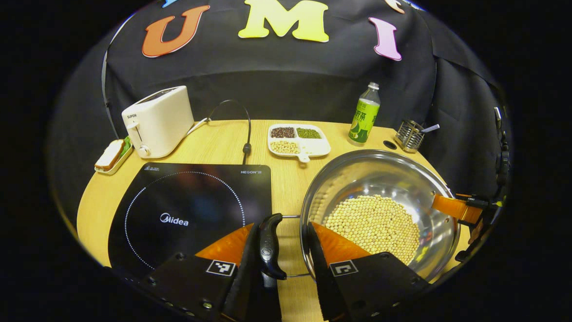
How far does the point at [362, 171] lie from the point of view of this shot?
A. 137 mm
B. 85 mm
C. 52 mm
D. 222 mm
D.
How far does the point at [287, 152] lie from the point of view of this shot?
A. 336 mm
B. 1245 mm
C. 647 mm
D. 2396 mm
A.
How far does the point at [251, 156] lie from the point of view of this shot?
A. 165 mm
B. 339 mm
B.
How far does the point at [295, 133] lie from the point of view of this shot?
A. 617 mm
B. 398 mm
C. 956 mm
B.
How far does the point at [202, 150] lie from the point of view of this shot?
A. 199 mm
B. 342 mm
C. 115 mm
B.
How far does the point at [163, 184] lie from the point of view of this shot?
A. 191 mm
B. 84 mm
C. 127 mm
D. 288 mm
A.
